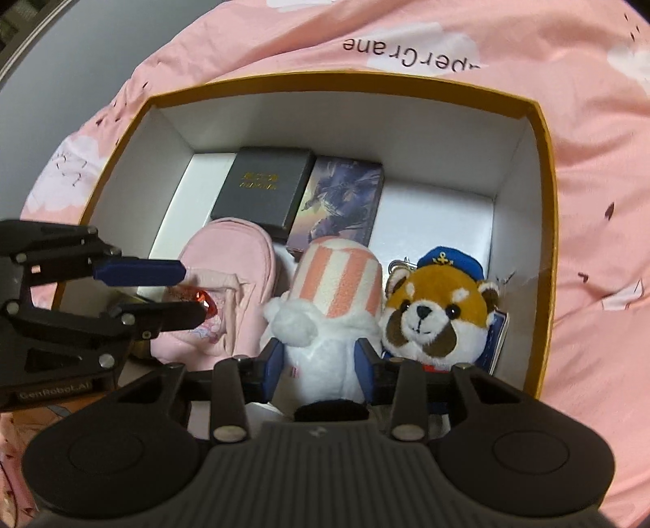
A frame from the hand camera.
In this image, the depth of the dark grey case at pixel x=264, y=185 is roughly 23.7 cm.
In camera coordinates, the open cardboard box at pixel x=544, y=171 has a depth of 11.1 cm.
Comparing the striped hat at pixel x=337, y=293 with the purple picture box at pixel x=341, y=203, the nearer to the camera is the striped hat.
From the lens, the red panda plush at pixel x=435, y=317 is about 15.1 cm away.
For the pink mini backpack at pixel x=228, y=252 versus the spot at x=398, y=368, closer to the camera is the spot at x=398, y=368.
